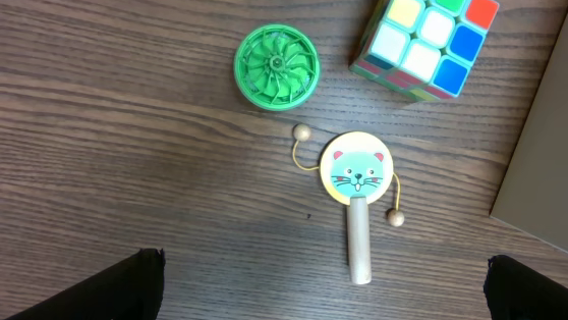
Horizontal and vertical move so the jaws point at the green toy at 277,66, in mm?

29 to the left / 29 up

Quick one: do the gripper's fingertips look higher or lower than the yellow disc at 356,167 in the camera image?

Lower.

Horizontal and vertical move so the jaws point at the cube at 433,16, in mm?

56 to the right / 58 up

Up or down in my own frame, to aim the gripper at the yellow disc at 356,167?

down

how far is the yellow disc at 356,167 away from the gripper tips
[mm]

131

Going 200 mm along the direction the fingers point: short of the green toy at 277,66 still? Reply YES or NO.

NO.

